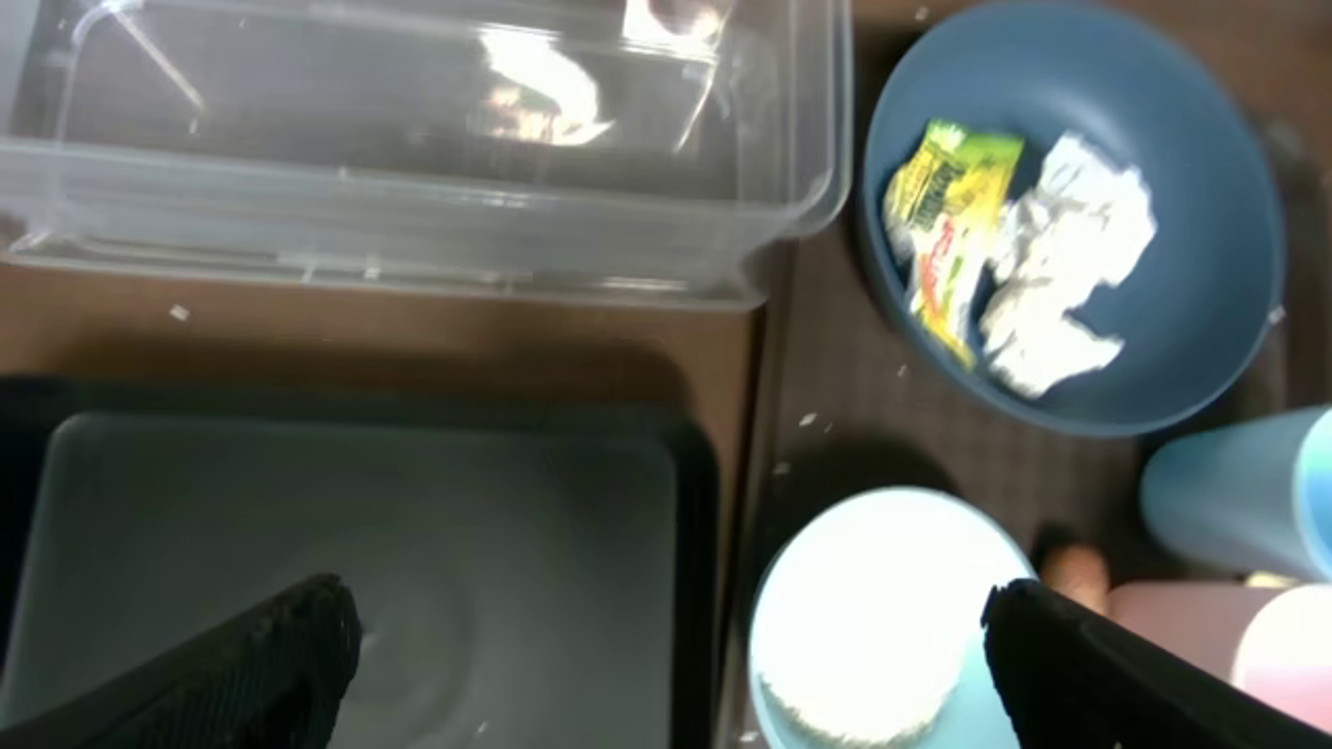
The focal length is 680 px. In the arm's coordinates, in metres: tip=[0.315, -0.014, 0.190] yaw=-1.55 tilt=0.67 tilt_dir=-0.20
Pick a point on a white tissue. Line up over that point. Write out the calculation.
White tissue: pixel (1079, 225)
Spot straight below the gripper: (588, 543)
Gap right in the image ≈ 0.213 m
Gap up in the image ≈ 0.143 m
Image right, in the arm's axes = (cos(yaw), sin(yaw)) = (cos(-1.55), sin(-1.55)) = (0.021, -1.000)
Image up, in the arm's axes = (-sin(yaw), cos(yaw)) = (1.000, 0.021)
Move = gap right · image right + gap up · image up = 0.213 · (0.021, -1.000) + 0.143 · (1.000, 0.021) = (0.147, -0.210) m
Goal = tip + move = (0.315, -0.014) + (0.147, -0.210) = (0.462, -0.224) m
Length of the move = √(0.147² + (-0.210)²) = 0.256 m
Lined up before the move (within 0.02 m)? 0.256 ≥ 0.02, so no
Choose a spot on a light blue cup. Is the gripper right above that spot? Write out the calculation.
Light blue cup: pixel (1237, 479)
Spot straight below the gripper: (588, 543)
Gap right in the image ≈ 0.261 m
Gap up in the image ≈ 0.030 m
Image right, in the arm's axes = (cos(yaw), sin(yaw)) = (cos(-1.55), sin(-1.55)) = (0.021, -1.000)
Image up, in the arm's axes = (-sin(yaw), cos(yaw)) = (1.000, 0.021)
Move = gap right · image right + gap up · image up = 0.261 · (0.021, -1.000) + 0.030 · (1.000, 0.021) = (0.035, -0.260) m
Goal = tip + move = (0.315, -0.014) + (0.035, -0.260) = (0.350, -0.274) m
Length of the move = √(0.035² + (-0.260)²) = 0.262 m
Lined up (within 0.02 m)? 0.262 ≥ 0.02, so no
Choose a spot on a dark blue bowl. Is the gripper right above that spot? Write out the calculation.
Dark blue bowl: pixel (1033, 71)
Spot straight below the gripper: (588, 543)
Gap right in the image ≈ 0.211 m
Gap up in the image ≈ 0.232 m
Image right, in the arm's axes = (cos(yaw), sin(yaw)) = (cos(-1.55), sin(-1.55)) = (0.021, -1.000)
Image up, in the arm's axes = (-sin(yaw), cos(yaw)) = (1.000, 0.021)
Move = gap right · image right + gap up · image up = 0.211 · (0.021, -1.000) + 0.232 · (1.000, 0.021) = (0.236, -0.206) m
Goal = tip + move = (0.315, -0.014) + (0.236, -0.206) = (0.551, -0.220) m
Length of the move = √(0.236² + (-0.206)²) = 0.313 m
Lined up (within 0.02 m)? 0.313 ≥ 0.02, so no
